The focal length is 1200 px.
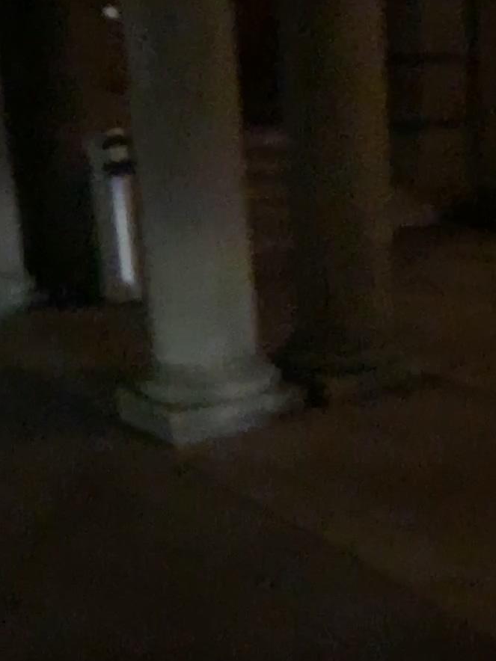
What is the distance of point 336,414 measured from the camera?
15.2 ft

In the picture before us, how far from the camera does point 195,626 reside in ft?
10.0

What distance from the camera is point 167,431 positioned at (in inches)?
179

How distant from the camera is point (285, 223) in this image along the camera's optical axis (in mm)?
5001

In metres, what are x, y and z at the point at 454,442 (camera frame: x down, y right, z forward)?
(0.39, 0.71, 4.24)

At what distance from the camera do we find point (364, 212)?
16.1 feet

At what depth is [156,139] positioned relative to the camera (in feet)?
14.8

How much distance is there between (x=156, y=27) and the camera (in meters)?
4.39

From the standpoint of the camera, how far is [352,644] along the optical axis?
291 cm

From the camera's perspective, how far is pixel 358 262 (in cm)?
494
